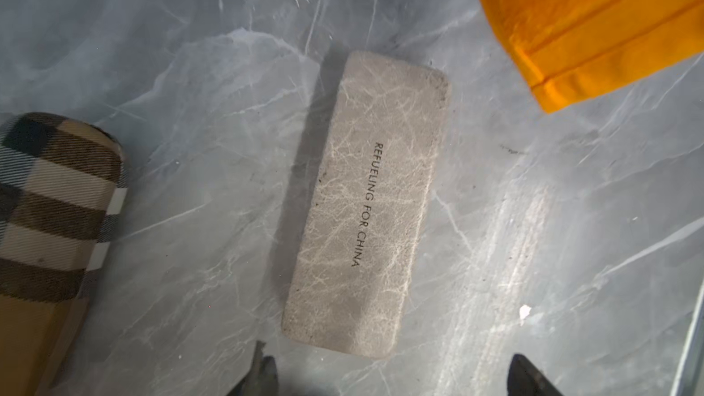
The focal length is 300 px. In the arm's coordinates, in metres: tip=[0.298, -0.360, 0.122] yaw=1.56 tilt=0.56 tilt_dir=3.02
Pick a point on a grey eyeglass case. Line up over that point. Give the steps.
Grey eyeglass case: pixel (370, 203)
Spot straight below the gripper: (387, 310)
Error right in the picture ≈ -0.010 m
Error up in the picture ≈ 0.056 m
Picture right, in the arm's axes = (cos(yaw), sin(yaw)) = (cos(1.56), sin(1.56)) = (0.011, 1.000)
Picture up, in the arm's axes = (-sin(yaw), cos(yaw)) = (-1.000, 0.011)
Move = error right · picture right + error up · picture up = -0.010 · (0.011, 1.000) + 0.056 · (-1.000, 0.011) = (-0.056, -0.009) m
Goal = tip + move = (0.298, -0.360) + (-0.056, -0.009) = (0.242, -0.369) m
Distance to move = √((-0.056)² + (-0.009)²) = 0.057 m
Lined up before the move (within 0.02 m)? 0.057 ≥ 0.02, so no
